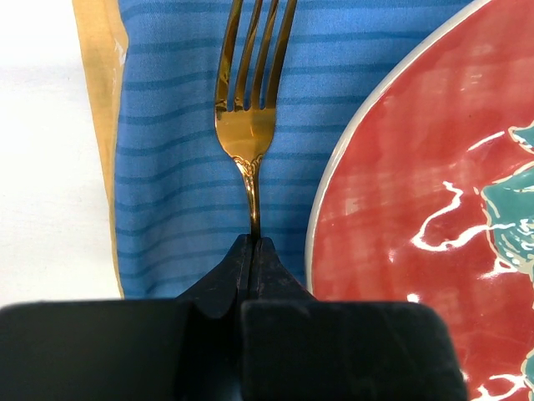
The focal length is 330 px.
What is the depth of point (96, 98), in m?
0.14
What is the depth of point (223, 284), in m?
0.09
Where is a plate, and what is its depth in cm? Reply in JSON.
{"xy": [421, 219], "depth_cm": 13.2}
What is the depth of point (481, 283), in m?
0.14
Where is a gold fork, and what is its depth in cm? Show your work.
Position in the image: (244, 125)
Endpoints: (214, 110), (274, 119)
Size in the image = sqrt((274 - 214)^2 + (119 - 110)^2) = 61 px
Actual size: about 2.4 cm
Depth = focal length * actual size / size in the image = 330 * 2.4 / 61 = 13.0 cm
